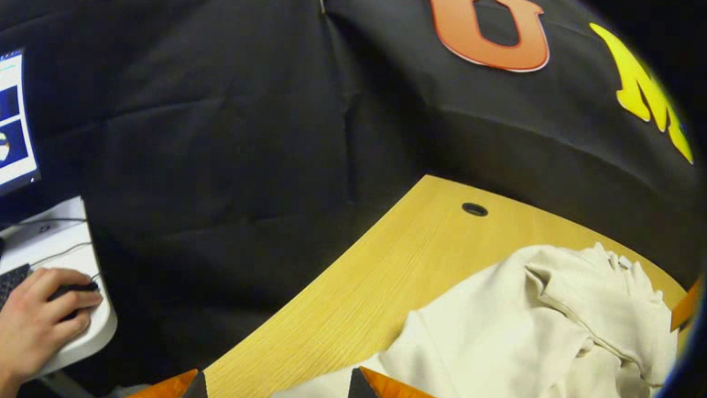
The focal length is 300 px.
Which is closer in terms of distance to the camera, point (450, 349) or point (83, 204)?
point (450, 349)

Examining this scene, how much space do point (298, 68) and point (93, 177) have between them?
0.542 metres

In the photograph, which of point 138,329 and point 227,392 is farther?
point 138,329

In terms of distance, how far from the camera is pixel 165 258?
0.598 metres

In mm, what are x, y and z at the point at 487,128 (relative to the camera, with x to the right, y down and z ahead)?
(302, -185, 589)

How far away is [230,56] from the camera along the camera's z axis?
0.534 m

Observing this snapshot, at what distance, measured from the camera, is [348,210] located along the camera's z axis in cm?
85.8

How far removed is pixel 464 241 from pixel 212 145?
21.26 inches

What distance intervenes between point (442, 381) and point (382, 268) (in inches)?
6.94

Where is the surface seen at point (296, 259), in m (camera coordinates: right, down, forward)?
(-0.165, 0.198, 0.824)

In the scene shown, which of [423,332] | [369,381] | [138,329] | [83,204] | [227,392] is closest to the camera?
[369,381]

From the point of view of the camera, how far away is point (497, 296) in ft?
0.866

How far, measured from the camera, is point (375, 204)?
83.7cm

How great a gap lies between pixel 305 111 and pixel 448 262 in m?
0.522

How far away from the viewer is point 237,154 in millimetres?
627

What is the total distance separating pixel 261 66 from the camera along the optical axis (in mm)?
584

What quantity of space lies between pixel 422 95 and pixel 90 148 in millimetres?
737

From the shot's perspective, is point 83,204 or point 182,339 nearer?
point 83,204

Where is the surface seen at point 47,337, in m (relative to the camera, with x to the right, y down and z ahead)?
(-0.270, 0.129, 0.122)

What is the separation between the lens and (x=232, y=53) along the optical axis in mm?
534

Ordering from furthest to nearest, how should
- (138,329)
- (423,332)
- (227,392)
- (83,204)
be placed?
(138,329)
(83,204)
(423,332)
(227,392)

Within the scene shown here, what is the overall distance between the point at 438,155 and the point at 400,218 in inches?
12.02

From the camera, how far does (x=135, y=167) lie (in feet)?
1.626
